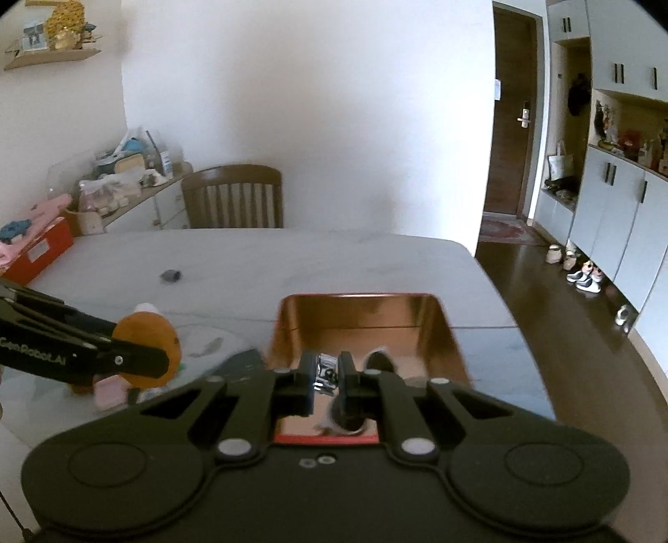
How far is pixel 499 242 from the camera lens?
88.58 inches

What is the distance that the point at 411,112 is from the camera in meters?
1.034

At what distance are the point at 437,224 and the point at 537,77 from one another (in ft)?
7.252

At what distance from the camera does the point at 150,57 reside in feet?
3.074

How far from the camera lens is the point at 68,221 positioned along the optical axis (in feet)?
2.373

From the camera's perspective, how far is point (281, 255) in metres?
0.569

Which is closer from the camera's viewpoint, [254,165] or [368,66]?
[368,66]

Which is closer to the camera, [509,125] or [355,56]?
[355,56]

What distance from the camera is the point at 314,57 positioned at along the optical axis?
37.37 inches

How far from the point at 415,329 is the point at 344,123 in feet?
3.243

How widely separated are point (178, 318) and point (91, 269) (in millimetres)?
364

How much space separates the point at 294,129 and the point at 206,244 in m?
0.739

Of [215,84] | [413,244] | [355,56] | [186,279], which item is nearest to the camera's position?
[186,279]

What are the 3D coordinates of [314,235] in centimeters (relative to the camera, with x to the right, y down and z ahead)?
(-2.6, -10.4, 63.3)

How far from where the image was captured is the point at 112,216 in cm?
79.3

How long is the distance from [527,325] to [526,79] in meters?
2.270

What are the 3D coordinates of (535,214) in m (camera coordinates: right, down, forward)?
(2.012, -0.688, 2.451)

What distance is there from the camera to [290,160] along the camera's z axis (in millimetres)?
1193

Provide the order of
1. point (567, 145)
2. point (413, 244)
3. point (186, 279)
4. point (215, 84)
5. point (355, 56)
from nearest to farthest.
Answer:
point (186, 279)
point (413, 244)
point (355, 56)
point (215, 84)
point (567, 145)

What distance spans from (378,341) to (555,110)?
2966 millimetres

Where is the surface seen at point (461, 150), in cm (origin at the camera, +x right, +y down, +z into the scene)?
(54.2, -54.7, 108.6)

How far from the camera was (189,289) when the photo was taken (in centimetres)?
48.7

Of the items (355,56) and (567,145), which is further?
(567,145)
